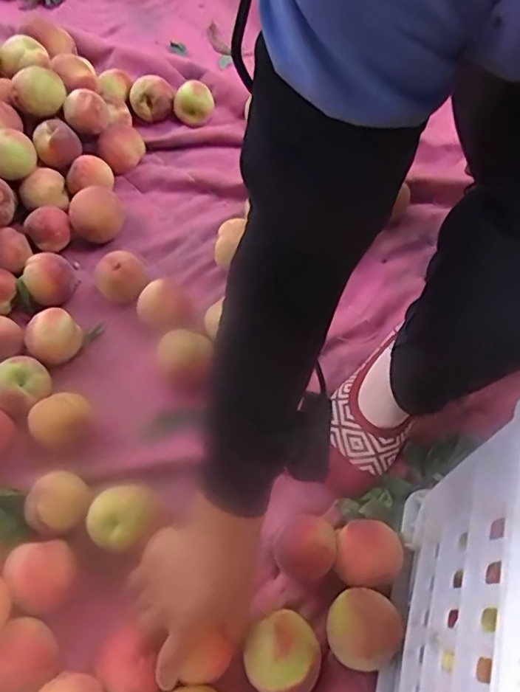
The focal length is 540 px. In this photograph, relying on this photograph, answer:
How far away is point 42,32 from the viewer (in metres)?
0.79

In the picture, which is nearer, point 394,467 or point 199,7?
point 394,467

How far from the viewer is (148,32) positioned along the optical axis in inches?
37.02

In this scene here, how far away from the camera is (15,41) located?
0.74 metres

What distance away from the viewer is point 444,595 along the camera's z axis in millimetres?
400

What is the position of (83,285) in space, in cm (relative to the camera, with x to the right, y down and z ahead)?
(-22.9, -7.9, 70.2)

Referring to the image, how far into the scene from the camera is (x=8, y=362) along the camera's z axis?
0.60 metres

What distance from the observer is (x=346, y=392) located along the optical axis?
1.969 ft

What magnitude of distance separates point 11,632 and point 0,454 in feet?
0.56

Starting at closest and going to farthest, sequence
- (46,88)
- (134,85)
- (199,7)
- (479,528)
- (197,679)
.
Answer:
(479,528) < (197,679) < (46,88) < (134,85) < (199,7)

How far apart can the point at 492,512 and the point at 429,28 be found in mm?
290

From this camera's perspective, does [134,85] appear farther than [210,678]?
Yes

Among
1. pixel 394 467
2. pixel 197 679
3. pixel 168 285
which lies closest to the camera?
pixel 197 679

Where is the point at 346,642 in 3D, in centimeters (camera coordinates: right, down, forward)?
(7.3, 25.2, 45.8)

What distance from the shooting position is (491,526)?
35.6cm

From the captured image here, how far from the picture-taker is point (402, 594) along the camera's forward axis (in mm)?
524

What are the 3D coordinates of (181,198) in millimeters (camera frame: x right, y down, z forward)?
(-112, -210, 766)

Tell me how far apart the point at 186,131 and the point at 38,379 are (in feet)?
1.47

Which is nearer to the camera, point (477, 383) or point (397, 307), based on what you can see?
point (477, 383)

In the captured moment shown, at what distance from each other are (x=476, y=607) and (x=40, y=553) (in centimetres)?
38.9

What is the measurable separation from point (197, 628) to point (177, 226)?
50.1cm

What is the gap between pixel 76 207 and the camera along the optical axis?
2.321 feet

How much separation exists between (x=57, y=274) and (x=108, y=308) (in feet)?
0.24
